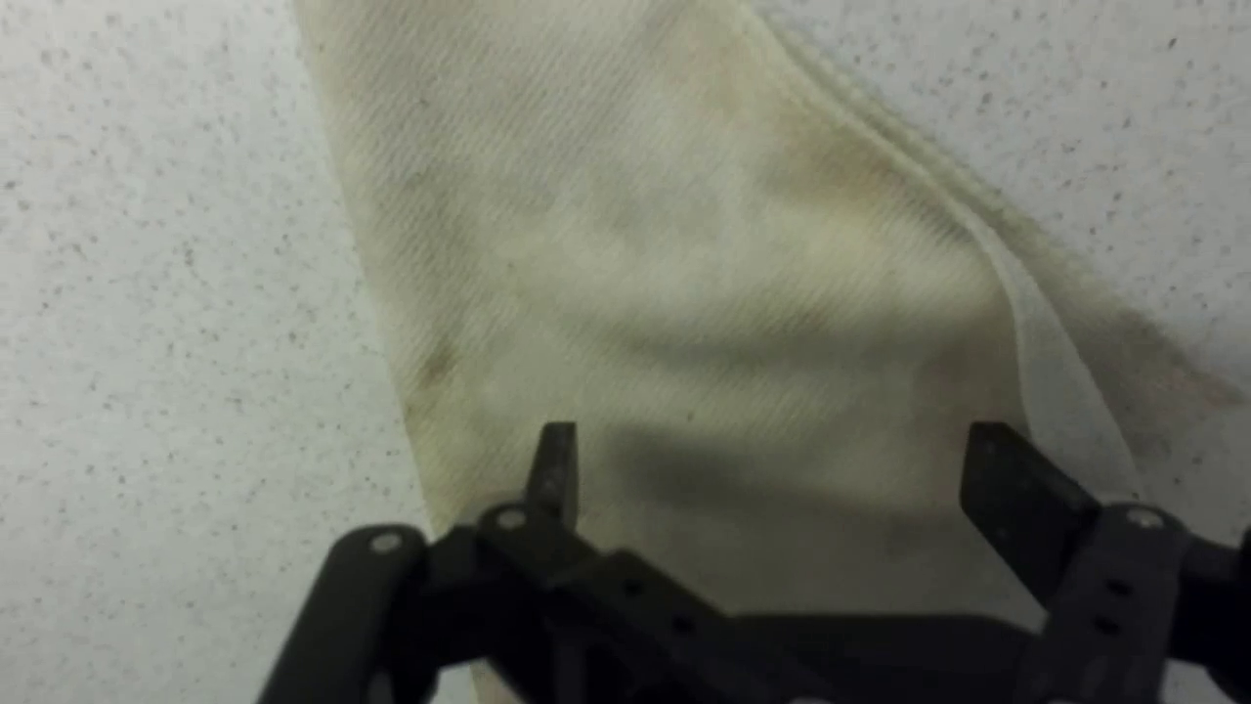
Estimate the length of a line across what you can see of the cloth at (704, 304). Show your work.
True span ~ 18.3 cm
Opposite edges: (375, 299), (1133, 312)
Apparent span = sqrt((1133 - 375)**2 + (312 - 299)**2) = 758 px
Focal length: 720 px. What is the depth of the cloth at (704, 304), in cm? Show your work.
Distance from the camera = focal length * true span / apparent span = 720 * 18.3 / 758 = 17.4 cm
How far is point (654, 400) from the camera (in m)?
0.184
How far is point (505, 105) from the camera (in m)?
0.166
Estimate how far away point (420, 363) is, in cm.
18.7
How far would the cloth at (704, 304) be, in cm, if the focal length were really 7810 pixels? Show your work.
Distance from the camera = focal length * true span / apparent span = 7810 * 18.3 / 758 = 188.6 cm
